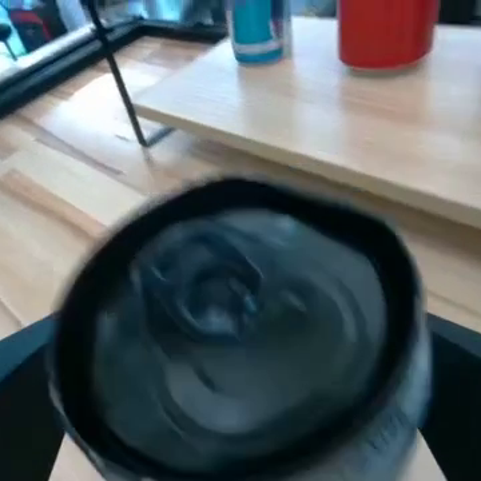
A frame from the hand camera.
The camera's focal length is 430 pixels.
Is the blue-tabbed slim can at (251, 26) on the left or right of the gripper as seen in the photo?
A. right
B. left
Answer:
A
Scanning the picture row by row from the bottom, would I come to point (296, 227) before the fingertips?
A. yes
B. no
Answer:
B
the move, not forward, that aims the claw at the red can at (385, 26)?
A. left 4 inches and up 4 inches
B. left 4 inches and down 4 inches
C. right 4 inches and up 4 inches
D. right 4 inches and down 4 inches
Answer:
C
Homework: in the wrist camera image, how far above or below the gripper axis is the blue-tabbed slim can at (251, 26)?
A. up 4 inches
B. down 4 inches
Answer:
A
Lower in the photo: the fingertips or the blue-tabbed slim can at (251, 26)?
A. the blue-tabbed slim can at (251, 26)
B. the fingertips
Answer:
B
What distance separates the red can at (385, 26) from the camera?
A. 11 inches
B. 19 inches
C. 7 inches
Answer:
A
